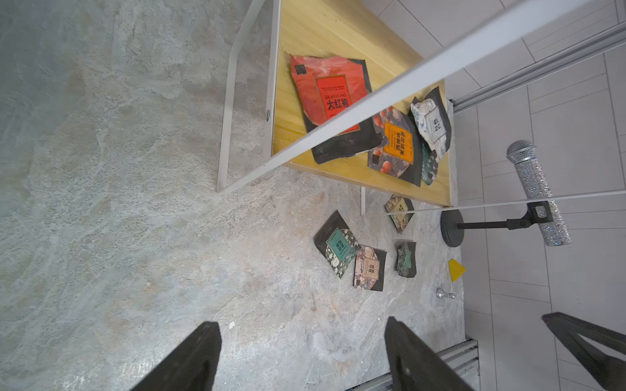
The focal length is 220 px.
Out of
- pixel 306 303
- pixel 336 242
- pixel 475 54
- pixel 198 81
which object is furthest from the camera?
pixel 336 242

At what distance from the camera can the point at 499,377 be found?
23.78 inches

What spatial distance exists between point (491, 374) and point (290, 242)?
28.81 inches

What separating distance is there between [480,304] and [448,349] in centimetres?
18.7

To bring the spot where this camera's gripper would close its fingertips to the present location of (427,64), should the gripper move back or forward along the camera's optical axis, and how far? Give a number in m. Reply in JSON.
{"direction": "back", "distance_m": 0.024}

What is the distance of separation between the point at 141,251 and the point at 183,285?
0.058 metres

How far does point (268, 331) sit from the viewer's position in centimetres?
31.6

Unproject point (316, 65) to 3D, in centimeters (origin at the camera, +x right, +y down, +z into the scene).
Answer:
(1.1, -11.3, 18.9)

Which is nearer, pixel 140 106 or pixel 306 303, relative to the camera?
pixel 140 106

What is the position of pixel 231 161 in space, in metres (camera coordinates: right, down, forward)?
(-0.103, -0.057, 0.308)

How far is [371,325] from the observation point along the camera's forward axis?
0.429 meters

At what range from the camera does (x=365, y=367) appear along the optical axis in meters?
0.411

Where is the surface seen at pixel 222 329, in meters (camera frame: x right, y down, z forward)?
(-0.105, 0.150, 0.283)

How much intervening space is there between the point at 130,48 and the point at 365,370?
1.910 feet

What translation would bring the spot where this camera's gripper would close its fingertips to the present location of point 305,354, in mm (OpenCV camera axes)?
(1, 170, 249)

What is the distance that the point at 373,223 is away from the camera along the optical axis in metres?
0.459

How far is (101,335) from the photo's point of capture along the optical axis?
0.221 meters

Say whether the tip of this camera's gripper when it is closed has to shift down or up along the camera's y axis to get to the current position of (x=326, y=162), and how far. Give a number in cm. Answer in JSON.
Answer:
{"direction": "up", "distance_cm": 8.6}

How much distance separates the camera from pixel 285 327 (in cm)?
33.1

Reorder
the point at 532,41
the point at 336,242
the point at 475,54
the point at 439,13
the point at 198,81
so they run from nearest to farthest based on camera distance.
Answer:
the point at 475,54
the point at 198,81
the point at 336,242
the point at 439,13
the point at 532,41

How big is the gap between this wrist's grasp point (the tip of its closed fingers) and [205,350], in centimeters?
3.9

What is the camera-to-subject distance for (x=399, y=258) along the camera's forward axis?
1.586ft

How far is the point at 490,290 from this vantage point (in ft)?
2.101

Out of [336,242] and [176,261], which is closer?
[176,261]

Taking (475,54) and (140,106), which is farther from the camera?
(140,106)

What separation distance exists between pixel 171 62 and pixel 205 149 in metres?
0.109

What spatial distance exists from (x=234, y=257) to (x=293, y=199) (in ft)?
0.405
